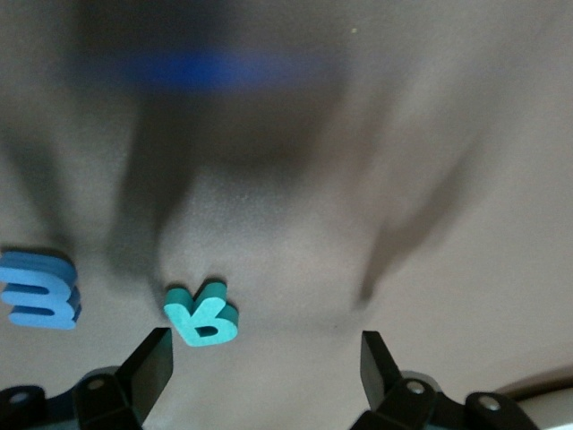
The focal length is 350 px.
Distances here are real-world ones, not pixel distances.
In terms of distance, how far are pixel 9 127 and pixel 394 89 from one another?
0.341 feet

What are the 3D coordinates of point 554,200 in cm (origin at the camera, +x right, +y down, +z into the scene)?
(9.6, -0.7, 12.4)

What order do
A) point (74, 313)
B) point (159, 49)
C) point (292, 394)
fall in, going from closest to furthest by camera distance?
point (159, 49), point (74, 313), point (292, 394)

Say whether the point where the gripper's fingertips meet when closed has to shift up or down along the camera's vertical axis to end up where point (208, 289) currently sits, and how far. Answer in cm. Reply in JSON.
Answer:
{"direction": "up", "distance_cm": 3.4}

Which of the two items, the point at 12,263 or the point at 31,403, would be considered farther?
the point at 12,263

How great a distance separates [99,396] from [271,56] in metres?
0.107

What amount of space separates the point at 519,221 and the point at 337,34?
0.327 feet

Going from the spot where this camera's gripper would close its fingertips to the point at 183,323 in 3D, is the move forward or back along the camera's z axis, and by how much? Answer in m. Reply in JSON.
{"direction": "back", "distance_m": 0.020}

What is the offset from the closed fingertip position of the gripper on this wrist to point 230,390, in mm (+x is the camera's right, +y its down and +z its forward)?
(-25, 41, 43)

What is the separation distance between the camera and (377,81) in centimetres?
9.1

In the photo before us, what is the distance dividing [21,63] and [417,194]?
4.61 inches

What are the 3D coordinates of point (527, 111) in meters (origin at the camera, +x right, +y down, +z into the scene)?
(0.070, -0.031, 0.100)

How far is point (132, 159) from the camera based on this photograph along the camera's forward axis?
10.2cm

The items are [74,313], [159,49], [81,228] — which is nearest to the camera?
[159,49]

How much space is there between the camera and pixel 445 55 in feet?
0.290

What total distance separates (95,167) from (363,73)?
0.266ft

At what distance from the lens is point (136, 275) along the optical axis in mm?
135

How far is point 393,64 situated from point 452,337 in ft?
0.501

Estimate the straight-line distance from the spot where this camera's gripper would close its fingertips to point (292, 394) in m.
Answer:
0.073

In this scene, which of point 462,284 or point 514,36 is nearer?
point 514,36

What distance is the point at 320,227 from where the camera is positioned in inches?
4.90

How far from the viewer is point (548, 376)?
228 mm

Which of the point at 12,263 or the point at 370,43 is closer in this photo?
the point at 370,43

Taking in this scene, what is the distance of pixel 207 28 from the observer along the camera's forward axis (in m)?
0.080

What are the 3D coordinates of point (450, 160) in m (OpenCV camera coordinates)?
(0.051, -0.018, 0.110)

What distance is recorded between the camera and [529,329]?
0.185m

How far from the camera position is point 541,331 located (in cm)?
18.7
